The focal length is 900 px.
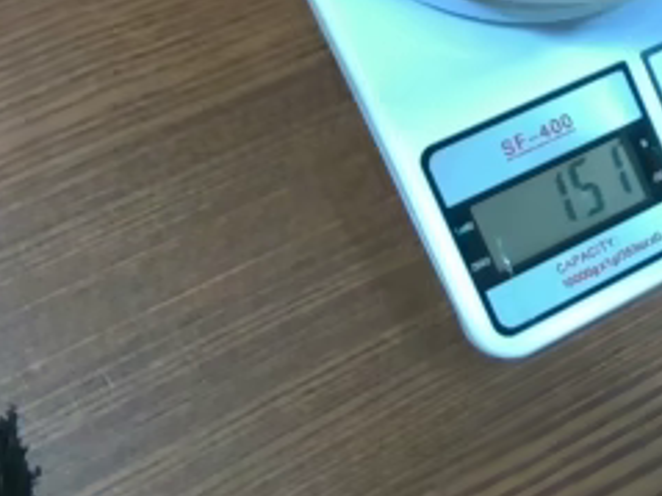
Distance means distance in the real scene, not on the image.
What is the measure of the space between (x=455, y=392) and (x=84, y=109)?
129 mm

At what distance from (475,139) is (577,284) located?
48 mm

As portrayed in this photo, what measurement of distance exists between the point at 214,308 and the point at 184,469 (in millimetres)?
41

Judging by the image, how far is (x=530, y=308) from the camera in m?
0.240

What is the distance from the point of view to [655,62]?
0.806ft

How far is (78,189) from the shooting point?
0.835 feet

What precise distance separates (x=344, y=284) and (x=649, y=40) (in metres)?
0.112

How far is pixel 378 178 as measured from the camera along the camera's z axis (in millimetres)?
259

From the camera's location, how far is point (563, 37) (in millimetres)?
243

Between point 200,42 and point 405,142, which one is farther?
point 200,42

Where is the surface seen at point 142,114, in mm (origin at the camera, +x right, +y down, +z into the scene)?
(-51, -37, 258)

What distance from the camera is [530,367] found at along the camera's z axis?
254 mm

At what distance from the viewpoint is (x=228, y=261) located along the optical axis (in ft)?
0.832

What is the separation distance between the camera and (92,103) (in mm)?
258

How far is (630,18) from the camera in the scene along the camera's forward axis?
0.805 ft

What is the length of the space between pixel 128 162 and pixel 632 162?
0.140 m

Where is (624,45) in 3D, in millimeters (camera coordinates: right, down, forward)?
(84, -58, 245)

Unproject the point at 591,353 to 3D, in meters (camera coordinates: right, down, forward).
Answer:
(0.075, 0.030, 0.255)

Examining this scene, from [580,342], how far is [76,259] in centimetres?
14.0
